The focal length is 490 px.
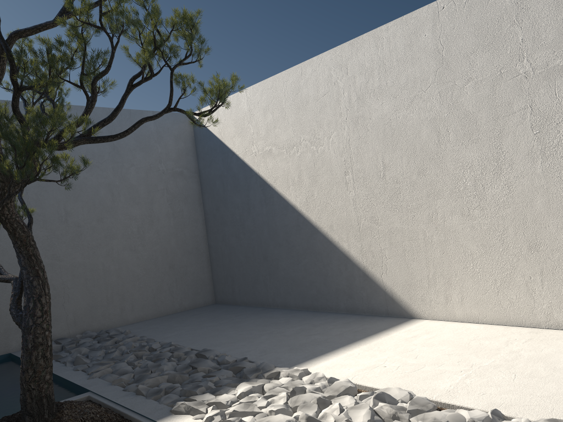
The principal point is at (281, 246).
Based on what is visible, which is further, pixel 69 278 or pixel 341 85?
pixel 69 278

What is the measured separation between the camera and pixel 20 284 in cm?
284

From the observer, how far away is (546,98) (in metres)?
3.57

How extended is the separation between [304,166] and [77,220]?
9.13ft

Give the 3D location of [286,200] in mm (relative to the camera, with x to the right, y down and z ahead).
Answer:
(55, -535, 5729)

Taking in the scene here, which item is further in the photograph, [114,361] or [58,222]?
[58,222]

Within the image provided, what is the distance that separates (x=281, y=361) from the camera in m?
3.73

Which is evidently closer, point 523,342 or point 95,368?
point 523,342

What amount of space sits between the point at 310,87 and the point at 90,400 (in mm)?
3719

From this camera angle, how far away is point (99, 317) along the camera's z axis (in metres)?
5.94

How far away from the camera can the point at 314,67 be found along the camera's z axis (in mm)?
5162

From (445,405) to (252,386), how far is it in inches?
45.9

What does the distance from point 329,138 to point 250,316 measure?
7.32 ft

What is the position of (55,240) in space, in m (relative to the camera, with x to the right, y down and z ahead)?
(-2.62, -0.07, 5.64)

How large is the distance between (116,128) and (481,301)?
475 centimetres

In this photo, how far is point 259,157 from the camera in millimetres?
5977

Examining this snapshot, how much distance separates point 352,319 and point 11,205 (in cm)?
327

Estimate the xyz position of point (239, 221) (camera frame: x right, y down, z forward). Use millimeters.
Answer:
(-556, -332, 6432)

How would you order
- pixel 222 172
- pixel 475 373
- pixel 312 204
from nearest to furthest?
pixel 475 373, pixel 312 204, pixel 222 172

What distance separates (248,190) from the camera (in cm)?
622

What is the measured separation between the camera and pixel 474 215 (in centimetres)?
407

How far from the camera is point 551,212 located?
11.9ft

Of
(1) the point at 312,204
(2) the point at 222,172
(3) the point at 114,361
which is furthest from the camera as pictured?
(2) the point at 222,172
